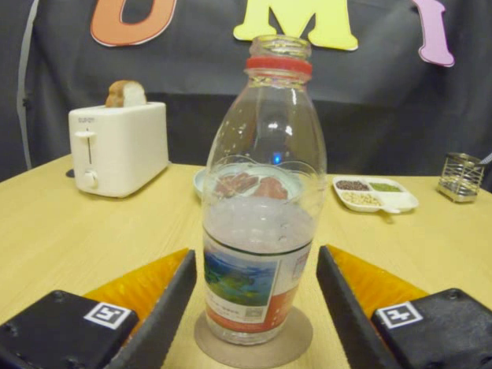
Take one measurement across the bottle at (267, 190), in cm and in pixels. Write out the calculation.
Actual span ≈ 5.7 cm
Endpoints: (205, 179), (323, 201)
Apparent span = √((323 − 205)² + (201 − 179)²) = 120 px
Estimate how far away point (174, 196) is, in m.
0.41
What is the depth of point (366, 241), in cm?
30.8
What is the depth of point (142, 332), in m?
0.06
